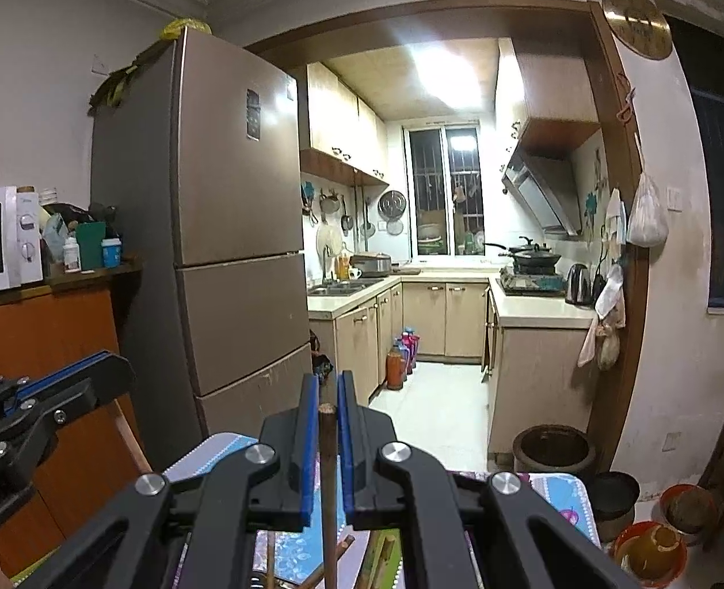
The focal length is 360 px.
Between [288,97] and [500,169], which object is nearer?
[288,97]

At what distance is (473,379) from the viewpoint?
106.40 inches

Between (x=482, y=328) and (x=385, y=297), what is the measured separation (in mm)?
939

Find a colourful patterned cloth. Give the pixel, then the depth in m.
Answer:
(568,501), 0.442 m

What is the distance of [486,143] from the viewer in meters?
3.115

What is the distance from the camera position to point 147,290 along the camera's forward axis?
0.874 meters

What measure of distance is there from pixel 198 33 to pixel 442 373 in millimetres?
2815

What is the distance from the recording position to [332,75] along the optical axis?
206.4 centimetres

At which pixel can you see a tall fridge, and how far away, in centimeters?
(235, 218), 94.0 centimeters

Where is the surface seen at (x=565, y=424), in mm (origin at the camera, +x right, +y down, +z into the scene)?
(1008, 619, 1434)

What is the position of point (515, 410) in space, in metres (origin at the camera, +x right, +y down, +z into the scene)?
(0.745, 0.544, 1.511)

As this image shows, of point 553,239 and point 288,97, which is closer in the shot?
point 288,97

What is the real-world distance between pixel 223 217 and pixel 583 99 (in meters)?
1.551

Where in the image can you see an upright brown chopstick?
[328, 495]

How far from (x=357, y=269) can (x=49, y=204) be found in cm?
246.8

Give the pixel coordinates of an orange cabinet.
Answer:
(10, 357)

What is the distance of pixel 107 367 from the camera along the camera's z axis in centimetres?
11.3

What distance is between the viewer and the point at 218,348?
2.943 ft

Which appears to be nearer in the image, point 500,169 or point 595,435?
point 595,435

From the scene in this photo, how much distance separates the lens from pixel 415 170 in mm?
3401

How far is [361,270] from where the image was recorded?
302.4cm
